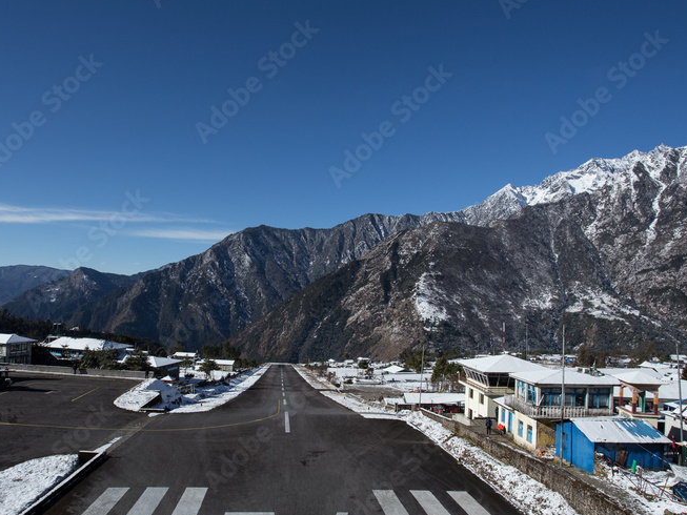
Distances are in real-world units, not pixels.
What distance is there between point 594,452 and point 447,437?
7.66m

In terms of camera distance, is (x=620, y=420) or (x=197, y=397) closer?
(x=620, y=420)

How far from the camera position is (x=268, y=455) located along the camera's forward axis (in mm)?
22845

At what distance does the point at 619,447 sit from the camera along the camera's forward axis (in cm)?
2200

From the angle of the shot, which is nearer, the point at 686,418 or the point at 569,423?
the point at 569,423

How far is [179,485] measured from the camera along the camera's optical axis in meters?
17.8

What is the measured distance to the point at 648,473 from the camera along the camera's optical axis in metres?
20.6

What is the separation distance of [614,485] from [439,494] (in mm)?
7483

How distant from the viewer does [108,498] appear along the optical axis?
15.9m

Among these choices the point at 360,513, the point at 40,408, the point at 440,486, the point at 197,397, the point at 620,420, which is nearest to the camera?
the point at 360,513

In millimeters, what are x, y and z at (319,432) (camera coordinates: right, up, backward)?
(-1651, -11594, -29235)

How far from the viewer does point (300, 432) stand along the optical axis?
29072mm

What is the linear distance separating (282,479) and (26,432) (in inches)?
695

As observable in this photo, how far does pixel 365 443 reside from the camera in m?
26.6

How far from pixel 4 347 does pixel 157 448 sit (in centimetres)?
6833

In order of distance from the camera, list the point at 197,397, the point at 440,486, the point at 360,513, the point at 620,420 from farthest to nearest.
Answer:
1. the point at 197,397
2. the point at 620,420
3. the point at 440,486
4. the point at 360,513

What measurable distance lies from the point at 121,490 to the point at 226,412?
63.7ft

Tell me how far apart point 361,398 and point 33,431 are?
3542 centimetres

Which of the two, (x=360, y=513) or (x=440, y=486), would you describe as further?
(x=440, y=486)

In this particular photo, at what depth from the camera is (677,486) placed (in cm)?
1690

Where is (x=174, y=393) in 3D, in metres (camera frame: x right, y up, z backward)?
(-14.95, -12.16, -38.85)

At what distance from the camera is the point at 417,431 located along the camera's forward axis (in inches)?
1195

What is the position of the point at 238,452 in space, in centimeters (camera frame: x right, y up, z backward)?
(-556, -1035, -2315)
